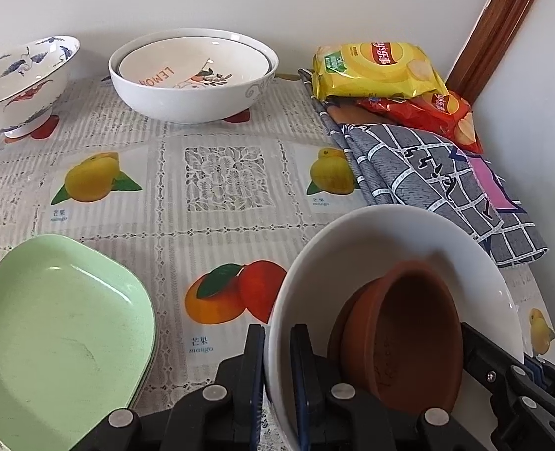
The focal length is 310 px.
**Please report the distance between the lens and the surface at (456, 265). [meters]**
0.129 m

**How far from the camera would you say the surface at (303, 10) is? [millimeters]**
388 mm

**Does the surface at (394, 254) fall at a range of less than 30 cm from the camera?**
Yes

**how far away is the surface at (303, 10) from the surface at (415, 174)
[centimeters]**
32.5 cm

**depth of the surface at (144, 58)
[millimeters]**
326 mm

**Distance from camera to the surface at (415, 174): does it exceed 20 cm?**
Yes

